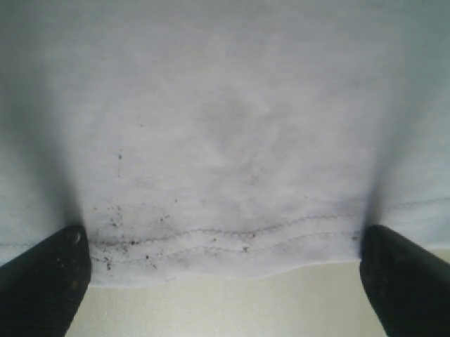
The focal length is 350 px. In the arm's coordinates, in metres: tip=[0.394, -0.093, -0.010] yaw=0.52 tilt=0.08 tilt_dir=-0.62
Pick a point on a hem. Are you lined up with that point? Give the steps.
Hem: pixel (226, 239)
Spot straight below the gripper: (228, 253)
Offset right in the image ≈ -0.001 m
Offset up in the image ≈ 0.005 m
Image right, in the arm's axes = (cos(yaw), sin(yaw)) = (cos(0.52), sin(0.52)) = (0.868, 0.497)
Image up, in the arm's axes = (-sin(yaw), cos(yaw)) = (-0.497, 0.868)
Move = offset right * image right + offset up * image up = -0.001 * (0.868, 0.497) + 0.005 * (-0.497, 0.868) = (-0.003, 0.004) m
New position = tip + move = (0.394, -0.093) + (-0.003, 0.004) = (0.391, -0.089) m
Length of the move = sqrt((-0.003)^2 + 0.004^2) = 0.005 m
Lined up (within 0.02 m)? 0.005 < 0.02, so yes
